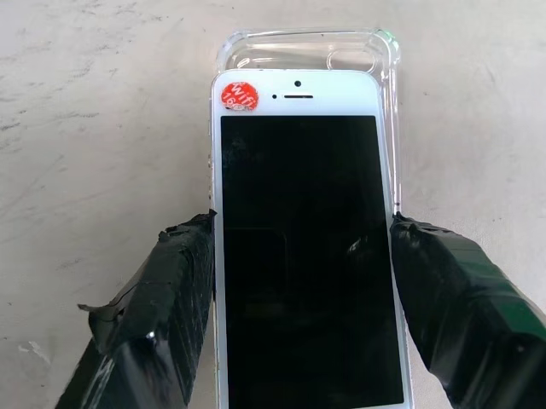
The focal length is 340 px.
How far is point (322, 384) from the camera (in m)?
0.089
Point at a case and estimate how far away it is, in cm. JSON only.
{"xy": [370, 50], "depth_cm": 12.5}
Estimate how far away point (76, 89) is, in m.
0.118
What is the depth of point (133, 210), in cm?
11.2
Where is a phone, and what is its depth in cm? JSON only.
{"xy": [310, 132], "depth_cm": 10.6}
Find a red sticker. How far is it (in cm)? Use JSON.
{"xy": [240, 95], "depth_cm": 10.7}
